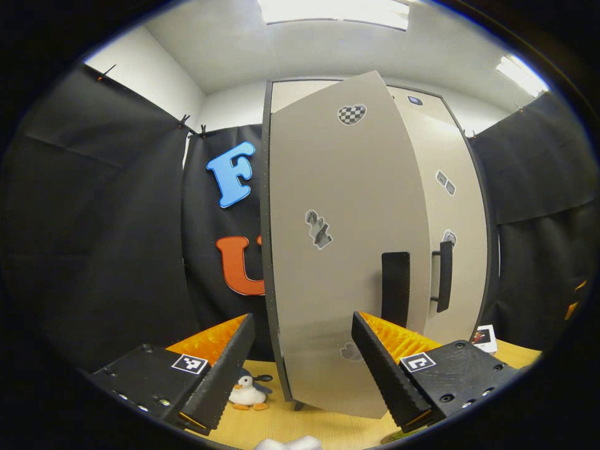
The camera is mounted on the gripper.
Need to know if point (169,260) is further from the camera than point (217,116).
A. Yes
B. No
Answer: B
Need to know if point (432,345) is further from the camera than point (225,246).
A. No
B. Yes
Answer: A
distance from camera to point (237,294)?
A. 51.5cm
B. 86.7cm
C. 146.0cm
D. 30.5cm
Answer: B
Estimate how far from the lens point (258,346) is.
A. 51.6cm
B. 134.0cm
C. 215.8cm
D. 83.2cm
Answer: D
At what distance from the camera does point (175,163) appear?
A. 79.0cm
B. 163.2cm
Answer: A
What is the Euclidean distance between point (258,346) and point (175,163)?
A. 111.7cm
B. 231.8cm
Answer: A
